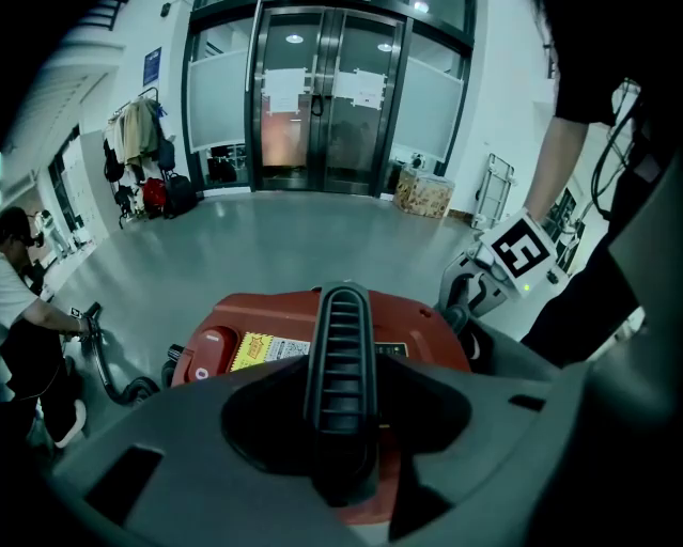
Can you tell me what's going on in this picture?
A wide-angle view looks over a red and grey machine with a black ribbed handle in a room with glass double doors, with a person holding a black hose on the left and another person's arm on the right.

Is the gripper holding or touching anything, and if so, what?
It seems to be at the black ribbed handle

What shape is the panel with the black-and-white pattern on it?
Square

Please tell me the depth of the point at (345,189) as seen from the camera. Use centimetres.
approx. 208 cm

